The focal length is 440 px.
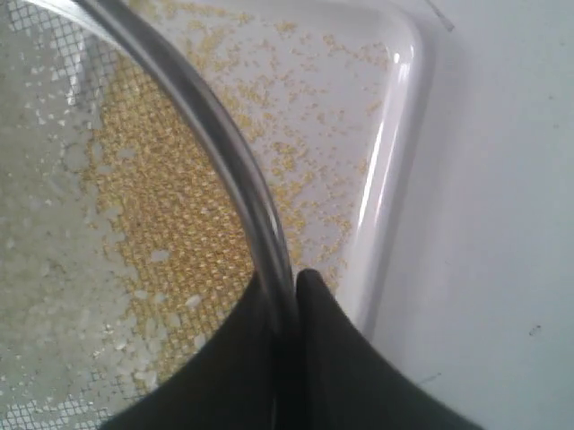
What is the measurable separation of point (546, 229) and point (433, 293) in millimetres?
68

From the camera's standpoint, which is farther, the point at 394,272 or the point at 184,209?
the point at 394,272

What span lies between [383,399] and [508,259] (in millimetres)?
204

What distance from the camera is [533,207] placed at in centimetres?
24.1

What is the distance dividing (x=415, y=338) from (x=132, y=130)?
7.68 inches

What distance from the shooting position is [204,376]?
0.235 feet

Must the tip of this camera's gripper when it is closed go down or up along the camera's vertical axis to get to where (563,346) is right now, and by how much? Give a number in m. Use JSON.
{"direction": "down", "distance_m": 0.047}

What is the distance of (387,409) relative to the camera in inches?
2.52

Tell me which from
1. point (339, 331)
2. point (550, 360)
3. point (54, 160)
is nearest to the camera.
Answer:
point (339, 331)

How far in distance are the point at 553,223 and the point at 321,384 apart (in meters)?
0.214

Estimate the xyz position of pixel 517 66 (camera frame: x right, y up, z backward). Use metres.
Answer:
(0.127, 0.071, -0.244)

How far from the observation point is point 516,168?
0.795ft

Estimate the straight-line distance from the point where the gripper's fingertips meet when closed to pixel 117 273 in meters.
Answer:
0.049

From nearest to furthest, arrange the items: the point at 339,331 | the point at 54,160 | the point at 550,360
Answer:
the point at 339,331 < the point at 54,160 < the point at 550,360

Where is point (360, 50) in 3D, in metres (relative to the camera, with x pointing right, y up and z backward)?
(0.043, 0.084, -0.254)

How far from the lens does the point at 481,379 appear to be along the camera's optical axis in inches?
9.53

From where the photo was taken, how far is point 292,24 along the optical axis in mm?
261

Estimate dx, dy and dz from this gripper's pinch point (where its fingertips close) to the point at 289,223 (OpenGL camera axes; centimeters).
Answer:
(0.2, 1.6, -13.7)

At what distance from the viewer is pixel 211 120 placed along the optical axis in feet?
0.247

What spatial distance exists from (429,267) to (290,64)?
141 millimetres

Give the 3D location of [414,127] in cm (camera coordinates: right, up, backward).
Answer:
(7.3, 3.9, -25.0)

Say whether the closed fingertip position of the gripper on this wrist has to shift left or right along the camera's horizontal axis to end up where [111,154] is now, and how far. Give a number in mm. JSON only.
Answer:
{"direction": "left", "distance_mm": 49}

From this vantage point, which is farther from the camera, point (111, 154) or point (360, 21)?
point (360, 21)

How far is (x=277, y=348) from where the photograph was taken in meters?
0.085

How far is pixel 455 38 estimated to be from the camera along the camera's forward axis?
24.9 centimetres

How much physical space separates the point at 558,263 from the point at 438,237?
0.062 m

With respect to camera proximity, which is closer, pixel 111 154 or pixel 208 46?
pixel 111 154
